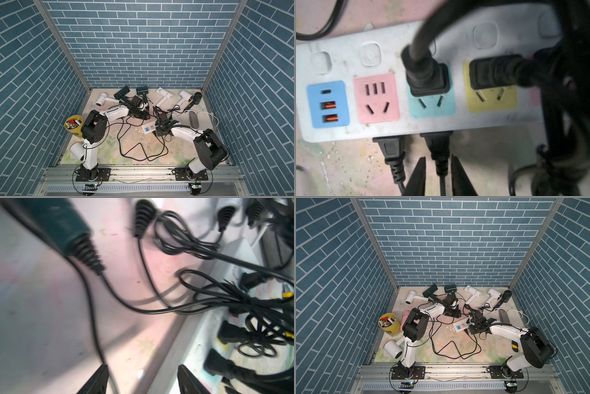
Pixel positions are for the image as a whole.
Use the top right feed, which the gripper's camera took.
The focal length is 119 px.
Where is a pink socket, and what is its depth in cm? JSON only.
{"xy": [376, 98], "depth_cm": 9.1}
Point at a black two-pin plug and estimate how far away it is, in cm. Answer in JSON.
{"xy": [437, 141], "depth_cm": 9.8}
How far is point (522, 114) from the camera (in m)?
0.082
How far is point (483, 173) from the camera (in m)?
0.115
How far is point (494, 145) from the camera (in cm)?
11.3
